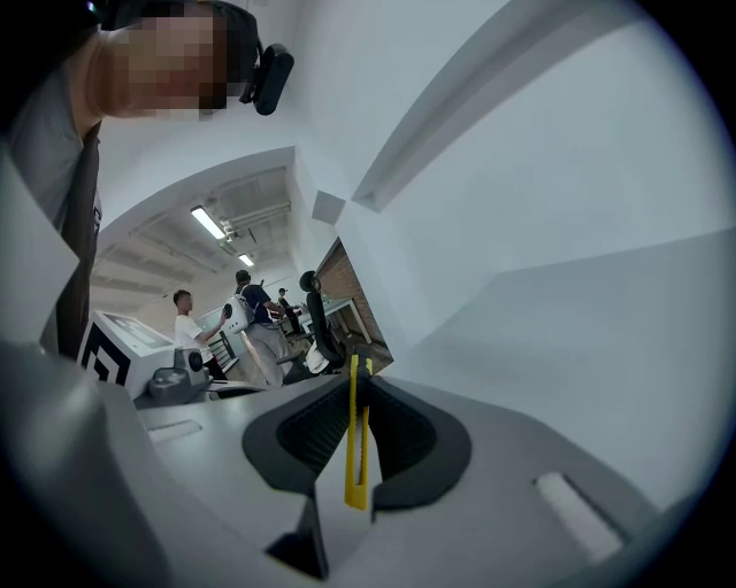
Distance of pixel (235,213) relative to pixel (378,293)? Answer in cm.
Answer:
336 centimetres
Where along the depth axis is pixel (304,144), counting from the camera? Answer in cm.
Answer:
100 centimetres
Note to self: check how much farther pixel (211,309) is from the camera than pixel (445,269). Answer in cm.
Answer:
352 centimetres
Nearer to camera: pixel (516,224), or pixel (235,213)?
Answer:
pixel (516,224)
How far is pixel (378,293) from where the picture was taken? Answer in cm.
Answer:
124 centimetres
Estimate the real-world distance between pixel (211,309) and pixel (304,144). Answer in cm.
Answer:
578 centimetres
I'd like the distance from the camera to pixel (345,267). Answer in cm.
Answer:
223 centimetres
